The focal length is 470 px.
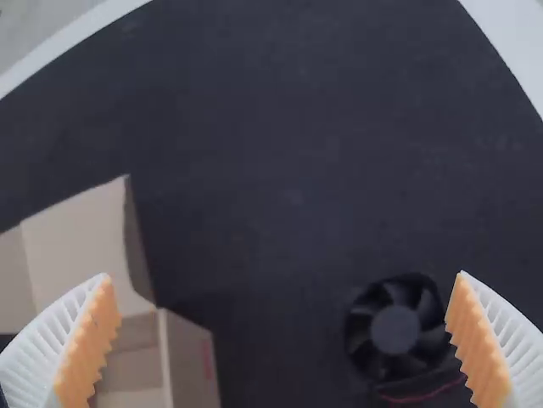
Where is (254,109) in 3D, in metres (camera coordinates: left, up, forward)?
(0.031, 0.135, 0.590)

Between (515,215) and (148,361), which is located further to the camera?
(148,361)

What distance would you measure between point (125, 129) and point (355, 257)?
0.423 metres

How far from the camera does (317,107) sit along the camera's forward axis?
0.551m

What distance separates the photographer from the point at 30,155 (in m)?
0.776

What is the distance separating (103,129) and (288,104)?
1.068 feet

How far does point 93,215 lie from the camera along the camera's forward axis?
1.387 feet

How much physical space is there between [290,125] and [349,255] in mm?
188

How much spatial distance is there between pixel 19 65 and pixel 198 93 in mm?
796

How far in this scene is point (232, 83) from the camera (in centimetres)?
63.1

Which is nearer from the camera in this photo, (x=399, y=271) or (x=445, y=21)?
(x=399, y=271)

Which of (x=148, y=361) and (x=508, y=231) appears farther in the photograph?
(x=148, y=361)

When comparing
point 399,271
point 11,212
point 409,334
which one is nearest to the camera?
point 409,334

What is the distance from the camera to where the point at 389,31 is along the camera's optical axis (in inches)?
22.52

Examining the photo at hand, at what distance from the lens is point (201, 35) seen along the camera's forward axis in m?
0.725

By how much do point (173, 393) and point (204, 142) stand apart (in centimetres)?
34.1

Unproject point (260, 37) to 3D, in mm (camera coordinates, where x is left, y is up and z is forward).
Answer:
(26, 265, 661)

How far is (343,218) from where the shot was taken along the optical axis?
470mm

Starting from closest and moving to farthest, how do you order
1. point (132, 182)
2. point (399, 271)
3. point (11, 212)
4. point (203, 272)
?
point (399, 271) → point (203, 272) → point (132, 182) → point (11, 212)

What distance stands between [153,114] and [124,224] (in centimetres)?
30.3

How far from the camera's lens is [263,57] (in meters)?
0.635

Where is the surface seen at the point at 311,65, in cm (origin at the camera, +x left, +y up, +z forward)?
(-4.5, 19.7, 59.1)

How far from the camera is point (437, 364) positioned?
0.341m
